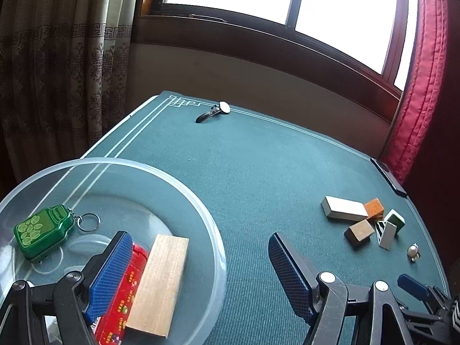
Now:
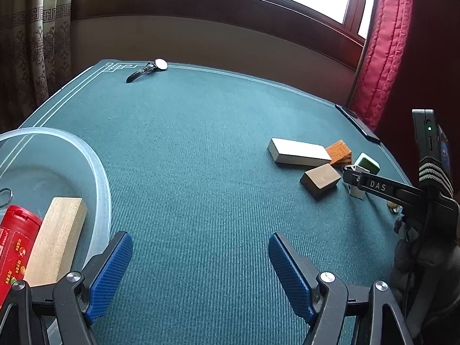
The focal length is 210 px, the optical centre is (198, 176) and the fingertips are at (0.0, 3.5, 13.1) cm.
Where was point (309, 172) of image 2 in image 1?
[352, 227]
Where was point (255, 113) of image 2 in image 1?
[308, 167]
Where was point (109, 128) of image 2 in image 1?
[190, 170]
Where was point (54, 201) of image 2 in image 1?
[158, 237]
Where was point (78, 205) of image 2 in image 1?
[187, 245]
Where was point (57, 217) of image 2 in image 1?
[166, 253]
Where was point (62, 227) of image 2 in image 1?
[173, 263]
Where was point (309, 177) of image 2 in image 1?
[351, 231]
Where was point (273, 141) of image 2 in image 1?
[327, 199]
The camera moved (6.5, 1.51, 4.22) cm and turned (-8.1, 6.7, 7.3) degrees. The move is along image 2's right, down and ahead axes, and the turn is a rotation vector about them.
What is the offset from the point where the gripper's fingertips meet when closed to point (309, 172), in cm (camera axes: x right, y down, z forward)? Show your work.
Same point in image 1: (352, 227)
Lens distortion: too large to triangulate
Depth by eye: about 21.8 cm
Right of the camera: about 12.7 cm
Down from the camera: about -0.5 cm
From the fingertips = (right, down, depth) - fingertips = (12.7, -0.5, 21.8) - (0.0, 3.5, 13.1) = (12.7, -4.0, 8.7) cm
Is that point where the fingertips would close? no
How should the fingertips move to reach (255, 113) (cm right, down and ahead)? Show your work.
Same point in image 1: (308, 167)
Lens distortion: too large to triangulate
Depth by eye: about 32.8 cm
Right of the camera: about 9.3 cm
Down from the camera: about -10.4 cm
From the fingertips = (right, down, depth) - fingertips = (9.3, -10.4, 32.8) - (0.0, 3.5, 13.1) = (9.3, -13.9, 19.7) cm
Is that point where the fingertips would close? no
